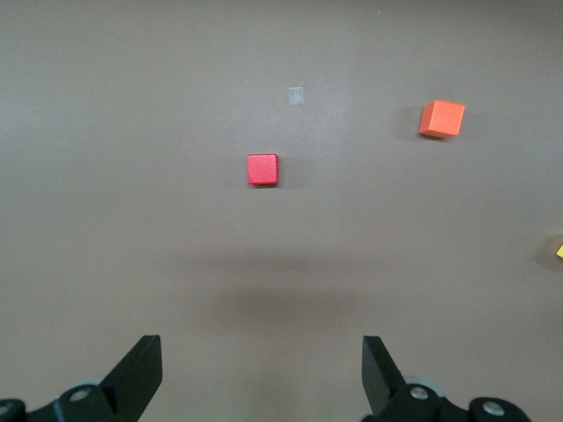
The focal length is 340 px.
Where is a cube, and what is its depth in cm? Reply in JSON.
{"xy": [442, 116], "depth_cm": 54.6}
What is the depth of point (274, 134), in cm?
60.5
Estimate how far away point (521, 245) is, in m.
0.61
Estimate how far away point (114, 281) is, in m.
0.65
